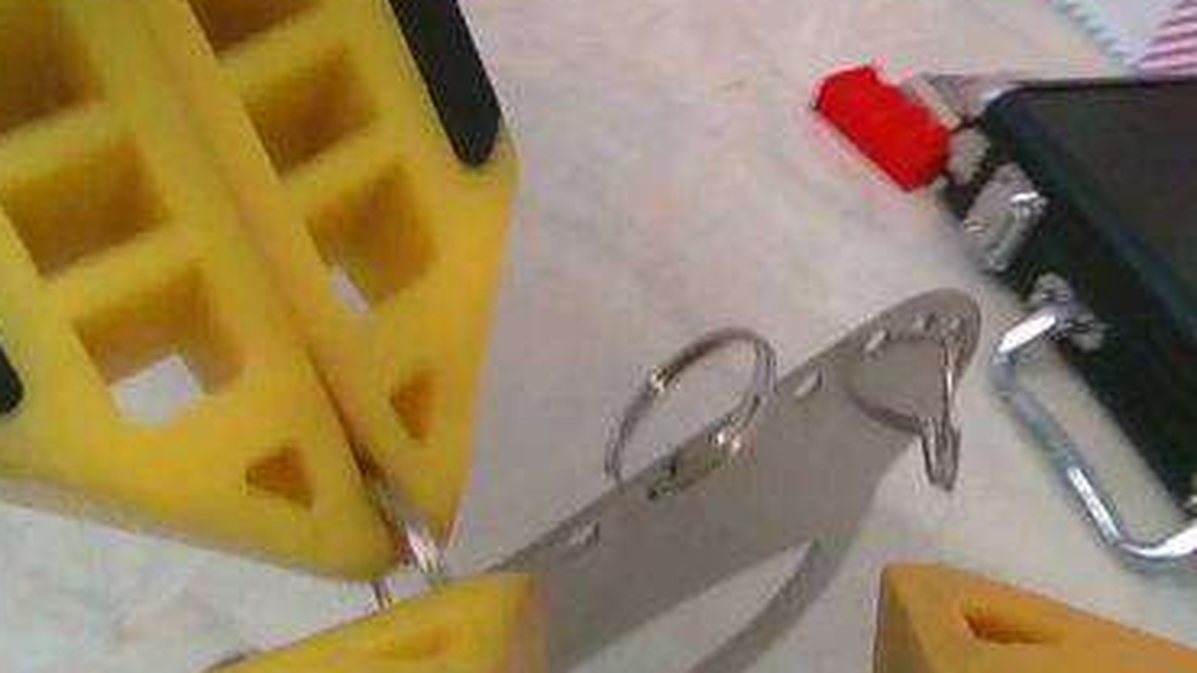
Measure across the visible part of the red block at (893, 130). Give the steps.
Real span ≈ 6.7 cm
Edge pixels: (833, 75), (941, 173)
Apparent span = √((941 − 833)² + (173 − 75)²) = 146 px
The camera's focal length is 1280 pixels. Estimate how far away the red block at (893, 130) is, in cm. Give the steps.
Depth = focal length × real span / apparent span = 1280 × 6.7 / 146 = 58.7 cm
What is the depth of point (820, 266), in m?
0.510
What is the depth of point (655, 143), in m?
0.542
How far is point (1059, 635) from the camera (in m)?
0.077
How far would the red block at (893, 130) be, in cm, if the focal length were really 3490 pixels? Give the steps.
Depth = focal length × real span / apparent span = 3490 × 6.7 / 146 = 160.2 cm
